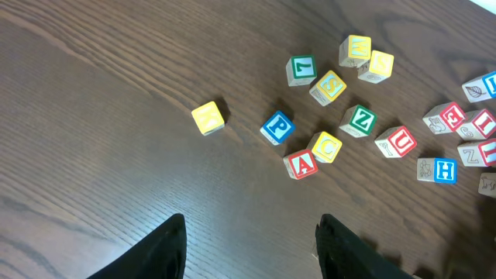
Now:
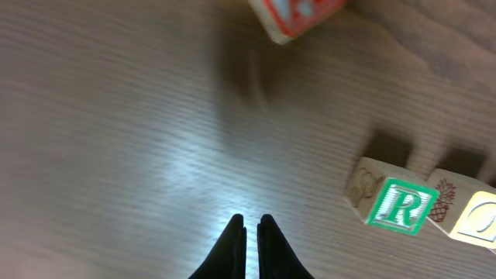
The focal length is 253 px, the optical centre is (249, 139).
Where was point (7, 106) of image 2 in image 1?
[170, 180]
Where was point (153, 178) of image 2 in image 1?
[223, 227]
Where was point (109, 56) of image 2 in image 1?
[221, 169]
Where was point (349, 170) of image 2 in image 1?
[315, 240]
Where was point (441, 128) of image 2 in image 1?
[356, 226]
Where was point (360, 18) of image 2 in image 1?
[324, 174]
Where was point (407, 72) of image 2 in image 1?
[342, 199]
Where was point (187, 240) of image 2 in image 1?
[230, 265]
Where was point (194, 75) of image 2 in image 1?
[254, 183]
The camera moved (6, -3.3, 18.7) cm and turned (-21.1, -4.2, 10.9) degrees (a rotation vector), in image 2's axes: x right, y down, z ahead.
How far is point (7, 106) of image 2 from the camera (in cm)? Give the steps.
Match in image 1: (170, 180)
Lens distortion: small
Without the rotation = (170, 180) rotated by (21.1, 4.2, -10.9) degrees = (190, 99)
Disparity in x = 190 − 7 = 183 px
Pixels from centre = 190 − 249 = -59 px
Depth = (focal length × move right − pixels from centre × move ahead) ÷ disparity = (253 × 6 − (-59) × 18.7) ÷ 183 = (1518 − (-1103.3)) ÷ 183 = 2621.3 ÷ 183 = 14.3 cm
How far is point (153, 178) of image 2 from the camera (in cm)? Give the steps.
Match in image 1: (223, 227)
Lens distortion: small
Without the rotation = (223, 227) rotated by (21.1, 4.2, -10.9) degrees = (250, 132)
Disparity in x = 250 − 153 = 97 px
Pixels from centre = 250 − 249 = 1 px
Depth = (focal length × move right − pixels from centre × move ahead) ÷ disparity = (253 × 6 − 1 × 18.7) ÷ 97 = (1518 − 18.7) ÷ 97 = 1499.3 ÷ 97 = 15.5 cm
